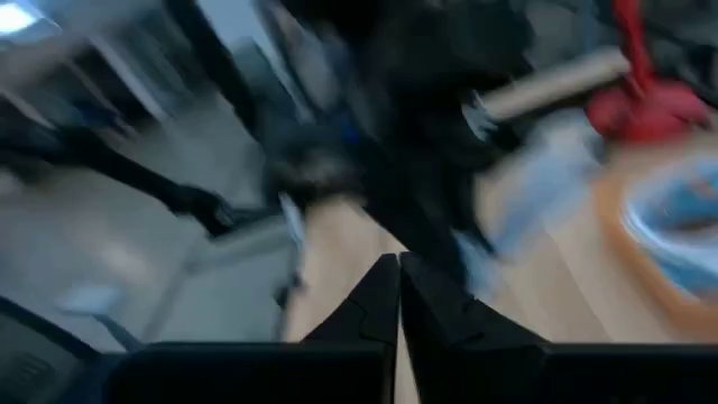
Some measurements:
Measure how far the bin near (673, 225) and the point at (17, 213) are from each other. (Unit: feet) The distance is about 19.5 feet.
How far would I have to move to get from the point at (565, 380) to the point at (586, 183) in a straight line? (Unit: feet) Somewhere around 2.0 feet.
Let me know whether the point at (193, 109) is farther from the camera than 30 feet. no
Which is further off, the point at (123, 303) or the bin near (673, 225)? That would be the point at (123, 303).
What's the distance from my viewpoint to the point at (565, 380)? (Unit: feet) About 0.1 feet from the camera.
